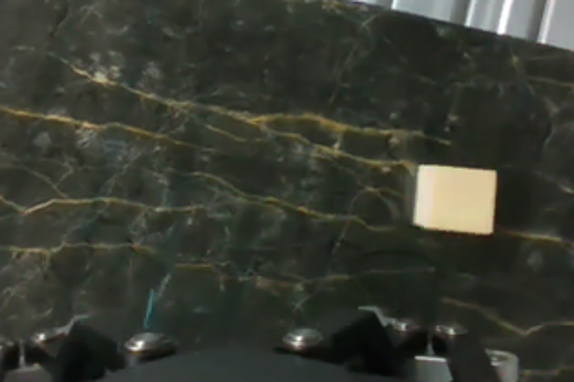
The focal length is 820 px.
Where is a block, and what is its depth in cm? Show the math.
Position in the image: (456, 191)
Opposite edges: (413, 196), (493, 202)
Apparent span = sqrt((493 - 413)^2 + (202 - 196)^2) = 80 px
Physical span ≈ 3.9 cm
Depth = focal length * physical span / apparent span = 820 * 3.9 / 80 = 40.0 cm
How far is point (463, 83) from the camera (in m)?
0.43
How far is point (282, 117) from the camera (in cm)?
42.8
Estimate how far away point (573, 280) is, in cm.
42.2
